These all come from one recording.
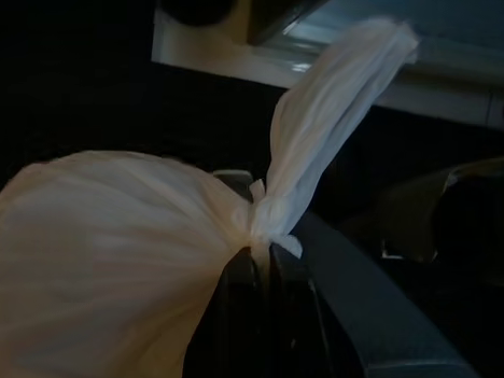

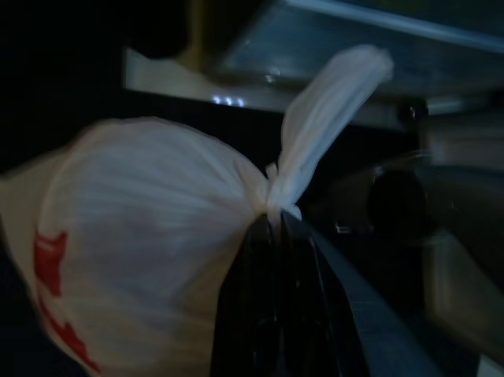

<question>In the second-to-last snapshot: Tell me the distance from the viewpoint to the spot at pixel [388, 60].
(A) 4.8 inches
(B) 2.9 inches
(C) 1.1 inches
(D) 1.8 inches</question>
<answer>(A) 4.8 inches</answer>
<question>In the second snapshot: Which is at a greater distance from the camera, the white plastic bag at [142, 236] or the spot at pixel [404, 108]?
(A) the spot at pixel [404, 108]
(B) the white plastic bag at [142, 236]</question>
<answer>(A) the spot at pixel [404, 108]</answer>
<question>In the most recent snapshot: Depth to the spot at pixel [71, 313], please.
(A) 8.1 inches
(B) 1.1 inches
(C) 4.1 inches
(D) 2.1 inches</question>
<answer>(C) 4.1 inches</answer>
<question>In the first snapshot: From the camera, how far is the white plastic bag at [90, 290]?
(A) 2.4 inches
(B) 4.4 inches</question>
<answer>(B) 4.4 inches</answer>
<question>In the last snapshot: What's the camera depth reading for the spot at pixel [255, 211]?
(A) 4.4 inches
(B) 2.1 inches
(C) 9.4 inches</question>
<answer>(A) 4.4 inches</answer>
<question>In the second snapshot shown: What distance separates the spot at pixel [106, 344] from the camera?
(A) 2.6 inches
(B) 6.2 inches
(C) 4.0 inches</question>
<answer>(C) 4.0 inches</answer>
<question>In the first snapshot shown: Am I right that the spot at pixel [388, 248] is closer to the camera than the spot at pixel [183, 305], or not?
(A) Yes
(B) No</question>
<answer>(B) No</answer>
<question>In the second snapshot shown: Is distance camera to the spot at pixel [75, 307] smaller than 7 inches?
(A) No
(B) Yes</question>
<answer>(B) Yes</answer>
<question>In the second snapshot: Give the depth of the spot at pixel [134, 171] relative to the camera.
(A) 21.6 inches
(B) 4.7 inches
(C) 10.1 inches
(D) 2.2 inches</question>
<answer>(B) 4.7 inches</answer>
